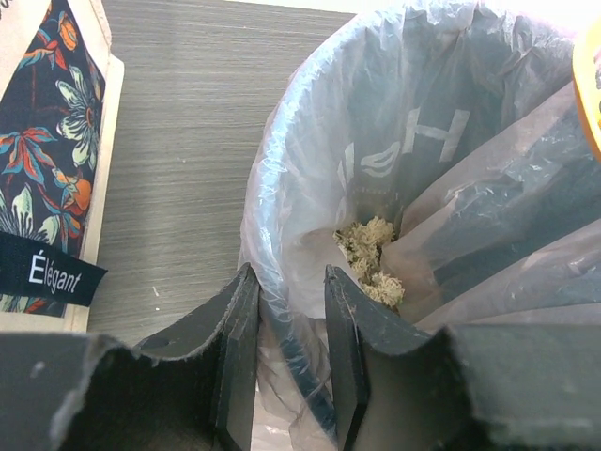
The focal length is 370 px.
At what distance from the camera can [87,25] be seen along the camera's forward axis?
316 millimetres

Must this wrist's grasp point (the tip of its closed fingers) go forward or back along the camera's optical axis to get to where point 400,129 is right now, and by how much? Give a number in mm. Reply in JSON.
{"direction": "forward", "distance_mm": 107}

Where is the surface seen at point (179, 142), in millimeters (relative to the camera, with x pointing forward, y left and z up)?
(412, 136, 95)

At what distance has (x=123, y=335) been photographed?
34.6cm

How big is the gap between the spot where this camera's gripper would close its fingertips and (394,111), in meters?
0.146

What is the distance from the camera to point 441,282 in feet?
1.088

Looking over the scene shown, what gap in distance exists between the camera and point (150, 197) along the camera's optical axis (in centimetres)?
38.7

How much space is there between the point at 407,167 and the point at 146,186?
10.45 inches

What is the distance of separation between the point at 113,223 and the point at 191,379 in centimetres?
36.8

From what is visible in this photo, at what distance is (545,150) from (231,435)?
0.243 meters

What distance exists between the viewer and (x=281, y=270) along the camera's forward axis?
0.125m

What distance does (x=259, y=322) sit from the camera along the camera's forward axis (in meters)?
0.119

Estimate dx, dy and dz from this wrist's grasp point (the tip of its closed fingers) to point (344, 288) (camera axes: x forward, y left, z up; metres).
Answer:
(-0.039, -0.016, 0.000)

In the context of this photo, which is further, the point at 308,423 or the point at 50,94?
the point at 50,94

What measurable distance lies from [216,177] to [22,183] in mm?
196

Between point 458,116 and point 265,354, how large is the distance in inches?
8.15

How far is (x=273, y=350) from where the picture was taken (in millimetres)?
121

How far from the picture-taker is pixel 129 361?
1.40 inches

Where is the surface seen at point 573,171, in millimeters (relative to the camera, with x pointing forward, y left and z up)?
(226, -169, 35)

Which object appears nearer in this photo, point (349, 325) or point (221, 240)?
point (349, 325)

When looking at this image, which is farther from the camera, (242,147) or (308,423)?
(242,147)

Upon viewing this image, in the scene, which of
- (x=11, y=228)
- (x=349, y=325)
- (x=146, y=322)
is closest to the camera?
(x=349, y=325)

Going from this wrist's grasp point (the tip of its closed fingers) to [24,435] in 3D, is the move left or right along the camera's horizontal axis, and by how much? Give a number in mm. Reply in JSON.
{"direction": "left", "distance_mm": 18}

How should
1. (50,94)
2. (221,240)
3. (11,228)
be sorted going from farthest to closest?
(221,240) → (50,94) → (11,228)

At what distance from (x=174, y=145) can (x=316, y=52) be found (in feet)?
0.941

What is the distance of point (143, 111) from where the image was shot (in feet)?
1.346

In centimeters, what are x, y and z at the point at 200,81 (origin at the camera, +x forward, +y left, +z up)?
(43.9, 12.1, 17.5)
